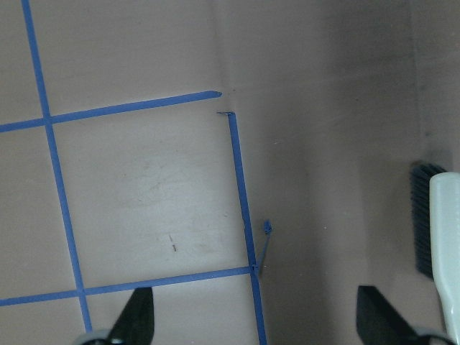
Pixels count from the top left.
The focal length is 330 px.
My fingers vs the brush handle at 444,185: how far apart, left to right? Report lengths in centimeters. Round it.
23 centimeters right
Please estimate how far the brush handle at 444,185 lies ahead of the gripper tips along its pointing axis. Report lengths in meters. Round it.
0.22 meters
